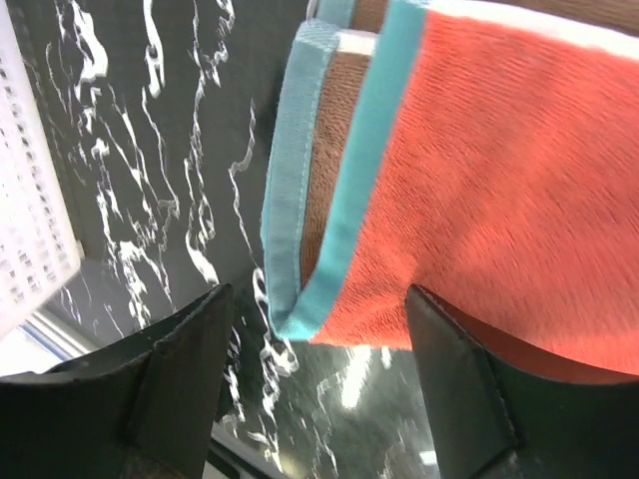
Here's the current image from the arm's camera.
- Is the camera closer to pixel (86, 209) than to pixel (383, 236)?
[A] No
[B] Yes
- [A]
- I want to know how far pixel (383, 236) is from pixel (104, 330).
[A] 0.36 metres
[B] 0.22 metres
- [A]
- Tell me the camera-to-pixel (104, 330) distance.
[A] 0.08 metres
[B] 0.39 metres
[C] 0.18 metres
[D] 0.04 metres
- [B]
